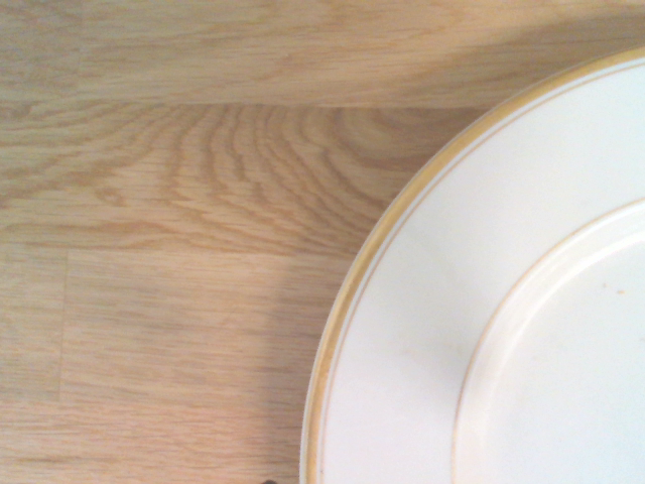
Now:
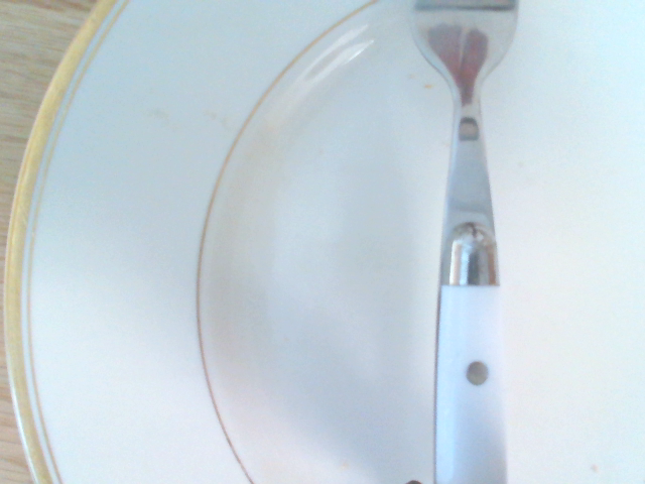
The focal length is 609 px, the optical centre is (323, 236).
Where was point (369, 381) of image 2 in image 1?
out of view
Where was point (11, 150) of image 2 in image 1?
[269, 383]
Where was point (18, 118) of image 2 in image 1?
[273, 354]
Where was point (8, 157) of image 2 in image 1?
[268, 389]
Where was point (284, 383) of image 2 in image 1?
out of view
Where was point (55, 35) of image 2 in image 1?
[296, 280]
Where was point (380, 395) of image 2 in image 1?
out of view
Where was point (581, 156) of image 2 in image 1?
out of view
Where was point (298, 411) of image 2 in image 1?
out of view
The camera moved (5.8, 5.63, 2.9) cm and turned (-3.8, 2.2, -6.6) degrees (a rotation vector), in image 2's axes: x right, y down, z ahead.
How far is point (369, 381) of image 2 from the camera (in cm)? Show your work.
In image 1: out of view, so can't triangulate
Depth by eye ≈ 16.8 cm
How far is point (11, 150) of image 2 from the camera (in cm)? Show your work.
In image 1: (269, 383)
Lens distortion: small
Without the rotation = (269, 383) rotated by (3.8, -2.2, 6.6) degrees = (232, 333)
Parallax in x = 232 − 11 = 221 px
Pixels from centre = 232 − 323 = -91 px
Depth = (focal length × move right − pixels from centre × move ahead) / parallax = (609 × 5.8 − (-91) × 2.9) / 221 = (3532.2 − (-263.9)) / 221 = 3796.1 / 221 = 17.2 cm
